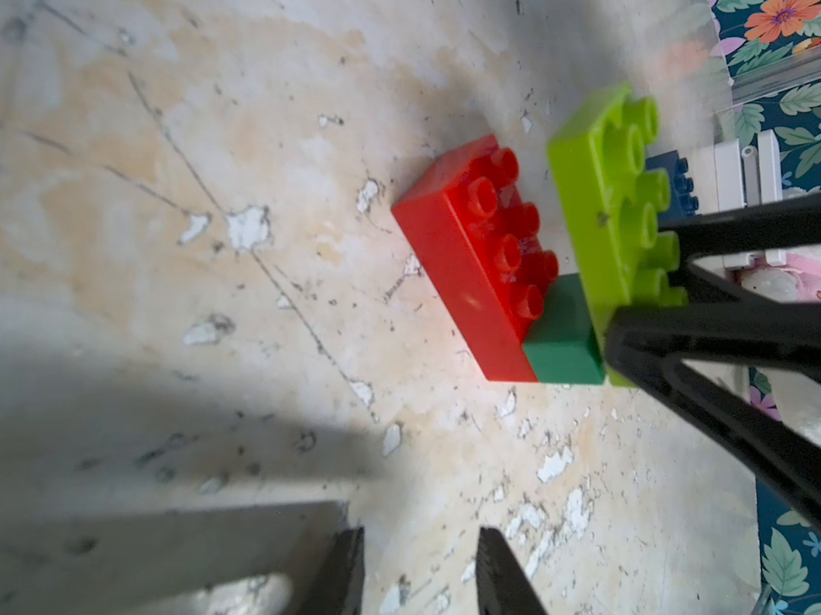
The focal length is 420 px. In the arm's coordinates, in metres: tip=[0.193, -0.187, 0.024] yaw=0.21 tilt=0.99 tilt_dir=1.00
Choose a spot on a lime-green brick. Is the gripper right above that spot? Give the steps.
Lime-green brick: at (613, 194)
Spot straight below the gripper: (424, 549)
Gap right in the image ≈ 0.018 m
Gap up in the image ≈ 0.073 m
Image right, in the arm's axes = (cos(yaw), sin(yaw)) = (cos(0.21), sin(0.21)) = (0.978, 0.208)
Image up, in the arm's axes = (-sin(yaw), cos(yaw)) = (-0.208, 0.978)
Move = gap right × image right + gap up × image up = 0.018 × (0.978, 0.208) + 0.073 × (-0.208, 0.978) = (0.002, 0.075) m
Goal = tip + move = (0.193, -0.187) + (0.002, 0.075) = (0.195, -0.112) m
Length of the move = √(0.002² + 0.075²) = 0.075 m
Lined up (within 0.02 m)? 0.075 ≥ 0.02, so no
